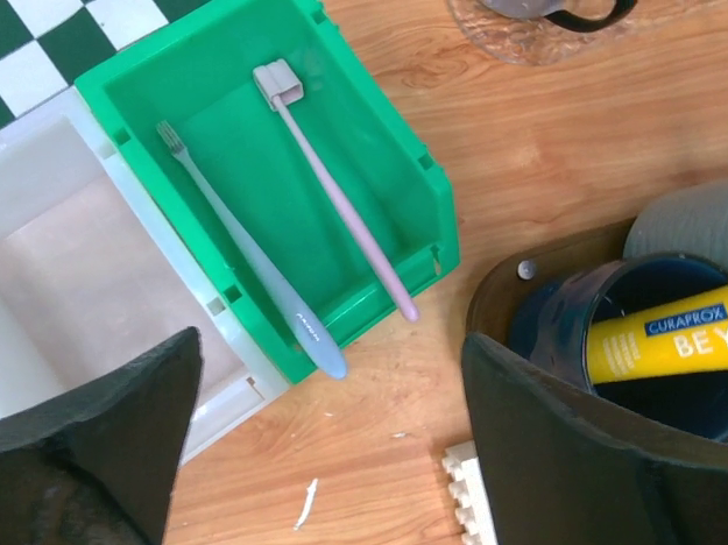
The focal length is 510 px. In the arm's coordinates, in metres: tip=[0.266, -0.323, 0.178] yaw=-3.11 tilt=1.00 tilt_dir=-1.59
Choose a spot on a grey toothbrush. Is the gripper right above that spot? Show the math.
Grey toothbrush: at (317, 342)
Spot straight below the gripper: (312, 341)
Gap right in the picture ≈ 0.003 m
Gap up in the picture ≈ 0.000 m
Picture right, in the arm's axes = (cos(yaw), sin(yaw)) = (cos(-3.11), sin(-3.11)) = (-1.000, -0.032)
Picture up, in the arm's axes = (-sin(yaw), cos(yaw)) = (0.032, -1.000)
Move = gap right × picture right + gap up × picture up = 0.003 × (-1.000, -0.032) + 0.000 × (0.032, -1.000) = (-0.003, 0.000) m
Target = tip + move = (0.266, -0.323) + (-0.003, 0.000) = (0.263, -0.323) m
Length of the move = √((-0.003)² + 0.000²) = 0.003 m
Lined up (within 0.02 m)? 0.003 < 0.02, so yes
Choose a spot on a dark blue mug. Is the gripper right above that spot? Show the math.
Dark blue mug: at (705, 402)
Spot straight below the gripper: (312, 341)
Gap right in the picture ≈ 0.183 m
Gap up in the picture ≈ -0.026 m
Picture right, in the arm's axes = (cos(yaw), sin(yaw)) = (cos(-3.11), sin(-3.11)) = (-1.000, -0.032)
Picture up, in the arm's axes = (-sin(yaw), cos(yaw)) = (0.032, -1.000)
Move = gap right × picture right + gap up × picture up = 0.183 × (-1.000, -0.032) + (-0.026) × (0.032, -1.000) = (-0.184, 0.020) m
Target = tip + move = (0.266, -0.323) + (-0.184, 0.020) = (0.082, -0.303) m
Length of the move = √((-0.184)² + 0.020²) = 0.185 m
Lined up (within 0.02 m)? 0.185 ≥ 0.02, so no
